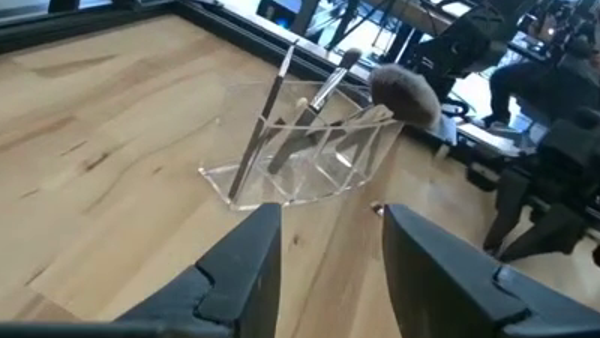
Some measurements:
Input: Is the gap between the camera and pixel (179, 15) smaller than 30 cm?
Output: No
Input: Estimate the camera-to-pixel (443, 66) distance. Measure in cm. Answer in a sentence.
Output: Seen from the camera, pixel (443, 66) lies at a depth of 60.3 cm.
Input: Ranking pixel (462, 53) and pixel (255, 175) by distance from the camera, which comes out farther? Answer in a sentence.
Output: Of the two, pixel (462, 53) and pixel (255, 175), the farther is pixel (462, 53).
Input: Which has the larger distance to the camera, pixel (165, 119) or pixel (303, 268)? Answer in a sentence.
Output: For pixel (165, 119) versus pixel (303, 268), the deeper object is pixel (165, 119).
